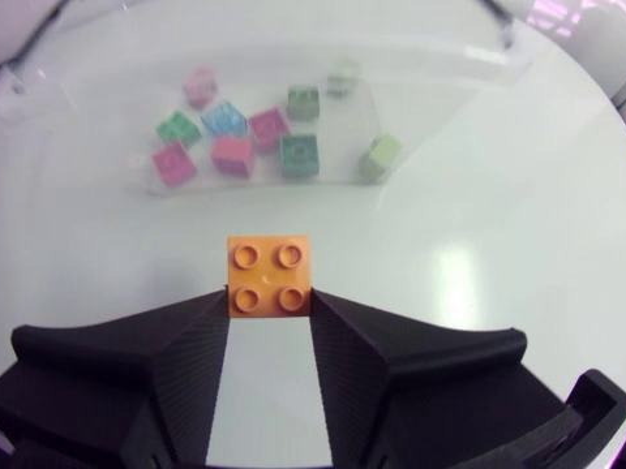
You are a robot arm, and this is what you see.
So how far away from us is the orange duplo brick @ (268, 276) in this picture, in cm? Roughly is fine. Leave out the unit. 10
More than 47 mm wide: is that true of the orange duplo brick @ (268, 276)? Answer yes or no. No.
